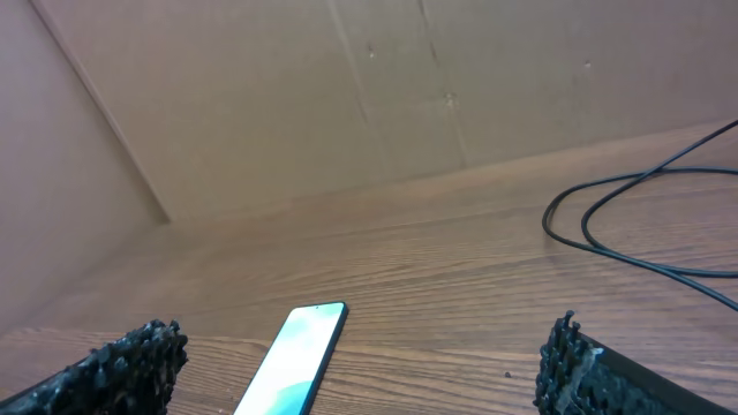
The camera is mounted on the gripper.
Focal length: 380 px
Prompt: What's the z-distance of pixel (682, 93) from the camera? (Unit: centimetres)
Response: About 47.6 cm.

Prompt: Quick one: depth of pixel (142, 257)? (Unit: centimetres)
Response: Approximately 86.7 cm.

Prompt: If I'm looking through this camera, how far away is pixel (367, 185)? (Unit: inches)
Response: 28.7 in.

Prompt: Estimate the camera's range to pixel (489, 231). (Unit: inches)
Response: Roughly 17.6 in from the viewpoint.

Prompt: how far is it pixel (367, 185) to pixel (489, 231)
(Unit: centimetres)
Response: Close to 32.4 cm.

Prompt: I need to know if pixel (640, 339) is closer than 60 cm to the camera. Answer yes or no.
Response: yes

